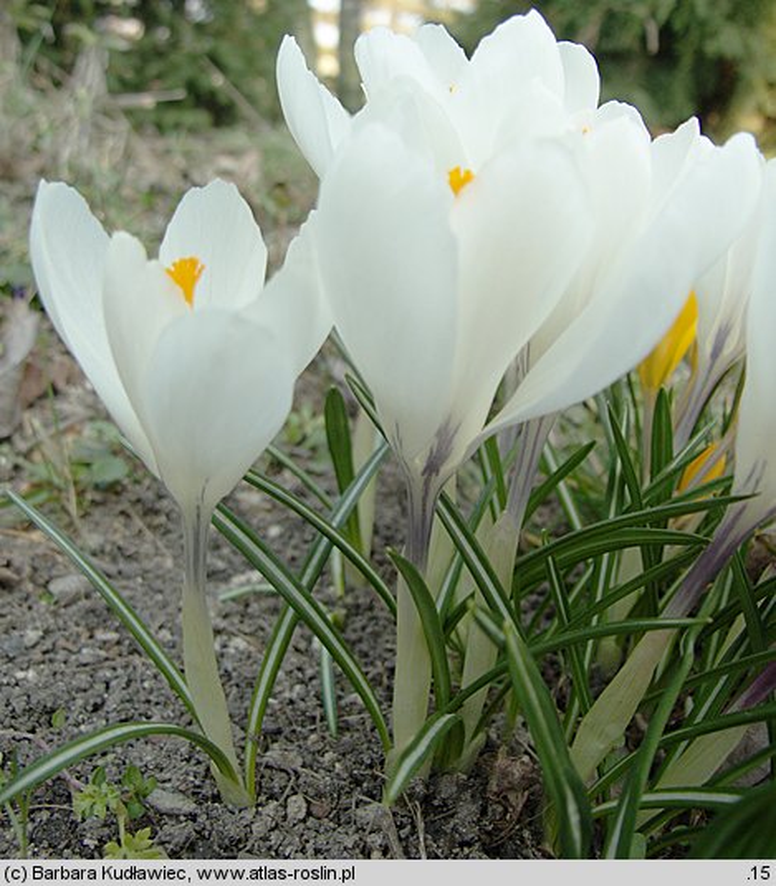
From the camera, how far is the white petal located at (x=392, y=280)? Answer in cm. Return JSON.
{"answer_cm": 22}
Is distance camera to the green leaf located at (x=292, y=619) smaller than 15 cm? Return JSON.
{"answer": false}
So is pixel (x=652, y=288) further from the camera than 15 cm, would you say? Return JSON.
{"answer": true}
Quick one: the yellow crocus petal located at (x=670, y=347) nearer the lens than pixel (x=361, y=217)? Return JSON.
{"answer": false}
